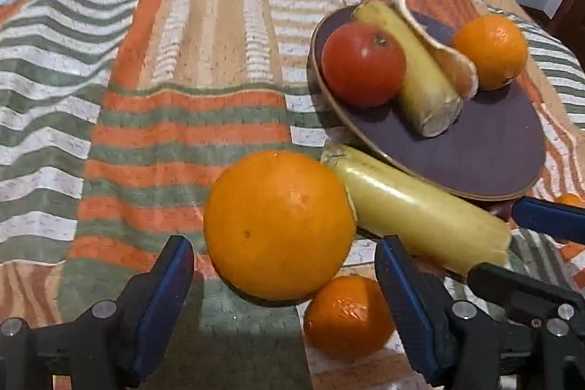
> If the photo were a map with north at the top, would the tomato located at (363, 65) be north of the orange located at (280, 228)?
(A) no
(B) yes
B
> Assuming they are the same real size, which would fill more of this camera's frame, the orange located at (280, 228) or the tomato located at (363, 65)?
(A) the tomato
(B) the orange
B
